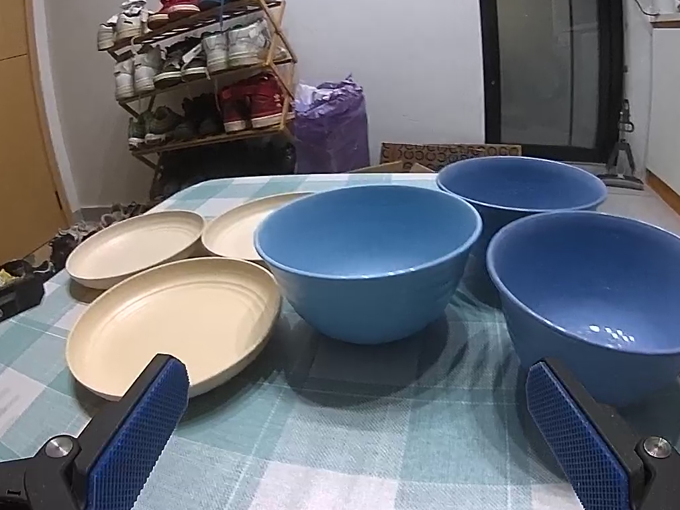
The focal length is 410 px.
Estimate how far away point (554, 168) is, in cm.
41.2
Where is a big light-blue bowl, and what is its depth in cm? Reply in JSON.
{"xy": [392, 284], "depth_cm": 23.3}
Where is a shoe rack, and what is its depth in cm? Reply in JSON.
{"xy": [258, 5], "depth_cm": 110.2}
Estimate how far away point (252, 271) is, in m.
0.377
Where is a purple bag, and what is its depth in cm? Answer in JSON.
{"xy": [329, 111], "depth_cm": 109.4}
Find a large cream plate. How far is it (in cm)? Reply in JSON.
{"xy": [127, 248], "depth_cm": 50.0}
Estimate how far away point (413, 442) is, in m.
0.222
